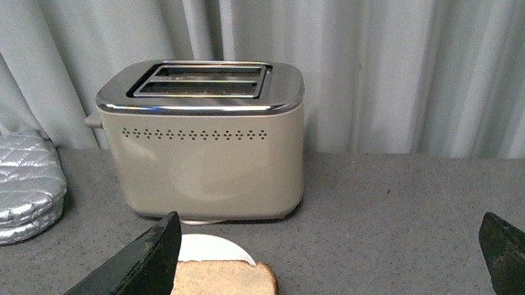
Query: As the camera sees it, are both 'the gripper isn't left of the toaster' and 'the toaster isn't right of the gripper' true?
Result: Yes.
Query: After a horizontal flip of this photo, the toaster would be on which side of the gripper: right or left?
Result: Right.
